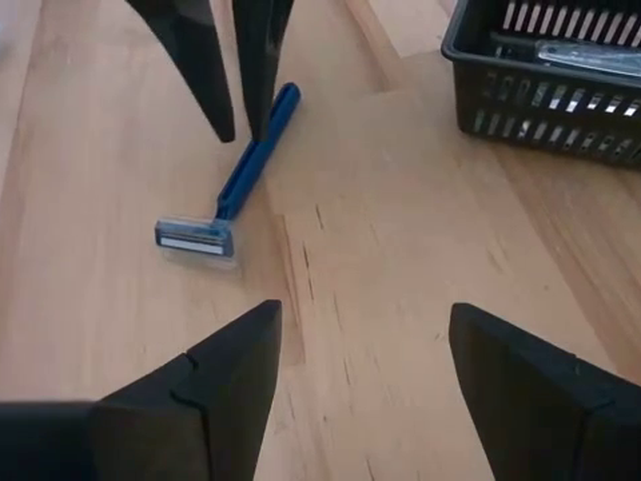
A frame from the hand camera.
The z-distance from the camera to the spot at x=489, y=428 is 3.4 in.
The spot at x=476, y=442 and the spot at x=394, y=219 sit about 3.8 in from each other.
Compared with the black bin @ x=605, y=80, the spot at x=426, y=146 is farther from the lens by 2.4 in.
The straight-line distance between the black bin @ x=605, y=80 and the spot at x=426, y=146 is 3.2 in.
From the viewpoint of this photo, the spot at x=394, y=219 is 7.8 in away.
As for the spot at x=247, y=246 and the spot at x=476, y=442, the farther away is the spot at x=247, y=246.
